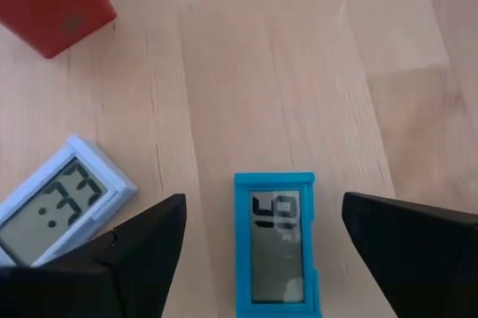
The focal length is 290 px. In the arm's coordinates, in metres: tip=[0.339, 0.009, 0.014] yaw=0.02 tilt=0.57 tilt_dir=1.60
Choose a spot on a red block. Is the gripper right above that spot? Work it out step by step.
Red block: at (48, 22)
Where the gripper would land: (265, 208)
Gap right in the image ≈ -0.099 m
Gap up in the image ≈ 0.083 m
Image right, in the arm's axes = (cos(yaw), sin(yaw)) = (cos(0.02), sin(0.02)) = (1.000, 0.020)
Image up, in the arm's axes = (-sin(yaw), cos(yaw)) = (-0.020, 1.000)
Move = gap right * image right + gap up * image up = -0.099 * (1.000, 0.020) + 0.083 * (-0.020, 1.000) = (-0.101, 0.081) m
Target = tip + move = (0.339, 0.009) + (-0.101, 0.081) = (0.238, 0.090) m
Length of the move = sqrt((-0.101)^2 + 0.081^2) = 0.129 m
Lined up (within 0.02 m)? 0.129 >= 0.02, so no
